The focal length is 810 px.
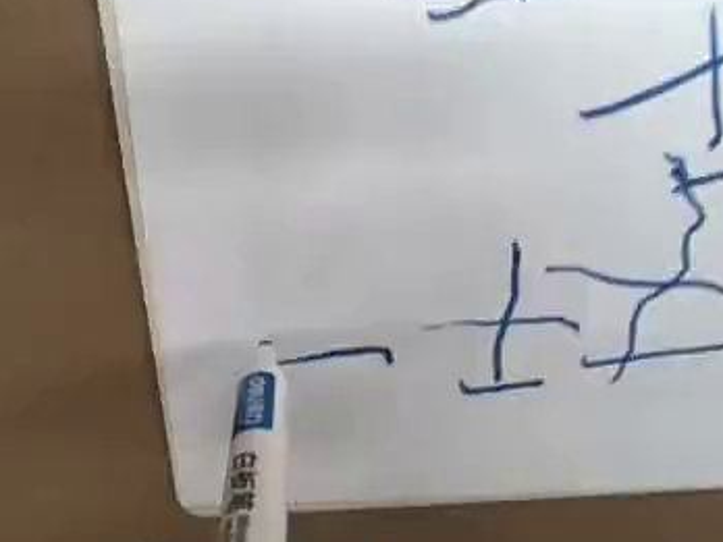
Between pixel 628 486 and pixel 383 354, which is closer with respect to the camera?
pixel 383 354

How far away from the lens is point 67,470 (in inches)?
10.81

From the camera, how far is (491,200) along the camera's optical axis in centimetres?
24.8

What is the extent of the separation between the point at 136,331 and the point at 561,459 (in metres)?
0.15

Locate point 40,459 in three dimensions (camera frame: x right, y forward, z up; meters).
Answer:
(-0.114, 0.273, -0.067)

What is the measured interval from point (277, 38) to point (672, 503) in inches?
8.35

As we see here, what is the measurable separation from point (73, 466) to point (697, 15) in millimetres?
242

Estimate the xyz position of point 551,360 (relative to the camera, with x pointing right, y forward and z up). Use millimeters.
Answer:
(62, 268, -30)

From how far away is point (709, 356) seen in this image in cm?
27.1

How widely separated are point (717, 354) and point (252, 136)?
0.17m

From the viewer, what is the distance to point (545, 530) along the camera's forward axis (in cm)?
29.4

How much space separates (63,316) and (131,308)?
0.02 metres

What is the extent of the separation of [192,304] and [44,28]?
3.58 inches

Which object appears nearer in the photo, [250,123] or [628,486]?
[250,123]

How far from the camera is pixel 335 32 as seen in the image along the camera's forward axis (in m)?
0.23

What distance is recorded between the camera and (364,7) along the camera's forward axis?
22.7cm

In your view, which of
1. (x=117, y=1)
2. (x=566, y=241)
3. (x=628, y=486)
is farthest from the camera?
(x=628, y=486)

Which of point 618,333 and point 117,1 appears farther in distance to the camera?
point 618,333

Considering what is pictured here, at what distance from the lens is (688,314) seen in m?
0.27

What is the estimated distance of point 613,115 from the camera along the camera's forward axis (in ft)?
0.79

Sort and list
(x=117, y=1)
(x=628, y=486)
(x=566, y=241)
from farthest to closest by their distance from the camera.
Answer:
1. (x=628, y=486)
2. (x=566, y=241)
3. (x=117, y=1)

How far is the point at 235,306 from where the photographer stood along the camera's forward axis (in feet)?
0.84

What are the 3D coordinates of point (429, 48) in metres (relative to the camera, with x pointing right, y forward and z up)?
(0.018, 0.232, 0.061)
